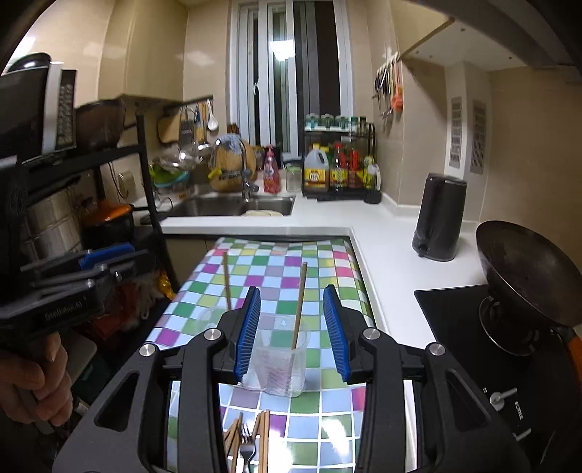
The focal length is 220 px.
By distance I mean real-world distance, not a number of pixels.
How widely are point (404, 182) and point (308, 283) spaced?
602 millimetres

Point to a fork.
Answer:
(246,449)

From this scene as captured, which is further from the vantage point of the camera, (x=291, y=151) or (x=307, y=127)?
(x=291, y=151)

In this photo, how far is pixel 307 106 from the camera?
1.232m

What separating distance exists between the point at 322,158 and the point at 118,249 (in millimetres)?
1108

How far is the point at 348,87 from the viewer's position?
1.119m

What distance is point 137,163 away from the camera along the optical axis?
108.6cm

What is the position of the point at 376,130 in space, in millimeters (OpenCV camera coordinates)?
(476, -602, 1072)

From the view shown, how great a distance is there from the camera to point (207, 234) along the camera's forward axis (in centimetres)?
89.1

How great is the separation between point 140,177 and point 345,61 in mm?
1480

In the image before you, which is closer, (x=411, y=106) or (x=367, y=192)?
(x=411, y=106)

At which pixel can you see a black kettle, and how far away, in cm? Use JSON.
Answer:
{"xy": [438, 218], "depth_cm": 52.8}

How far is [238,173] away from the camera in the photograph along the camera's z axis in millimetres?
1191

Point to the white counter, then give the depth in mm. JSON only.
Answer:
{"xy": [386, 251], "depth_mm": 642}

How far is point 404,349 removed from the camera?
2.69 inches

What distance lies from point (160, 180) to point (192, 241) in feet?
1.819

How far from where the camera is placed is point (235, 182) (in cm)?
126.8

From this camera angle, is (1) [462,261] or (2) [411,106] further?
(2) [411,106]

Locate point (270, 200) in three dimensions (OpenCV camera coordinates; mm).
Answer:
(-115, -213, 1244)

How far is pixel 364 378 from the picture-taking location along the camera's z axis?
0.062m
